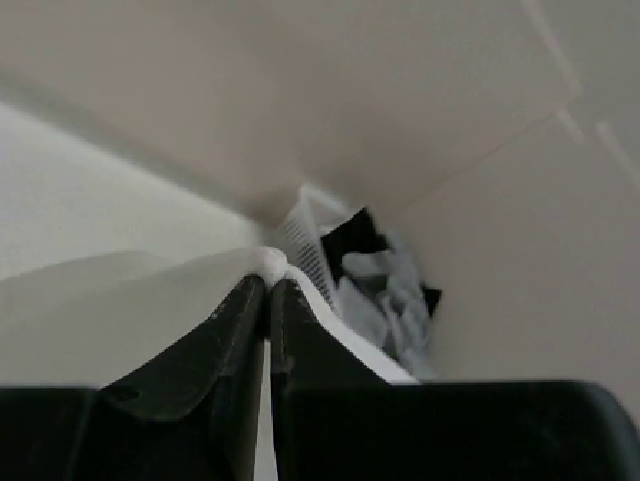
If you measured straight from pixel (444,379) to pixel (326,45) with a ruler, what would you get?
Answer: roughly 22.7 inches
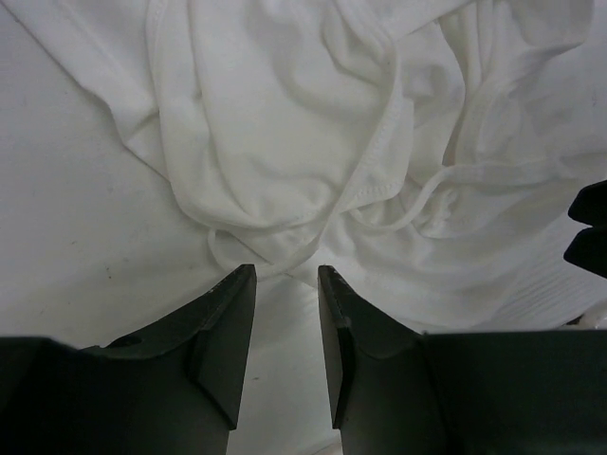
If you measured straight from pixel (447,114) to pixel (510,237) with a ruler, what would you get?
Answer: roughly 3.4 inches
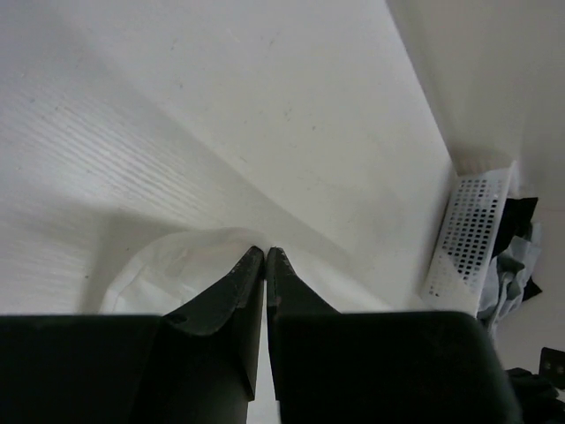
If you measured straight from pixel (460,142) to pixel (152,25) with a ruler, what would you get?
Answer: roughly 25.0 inches
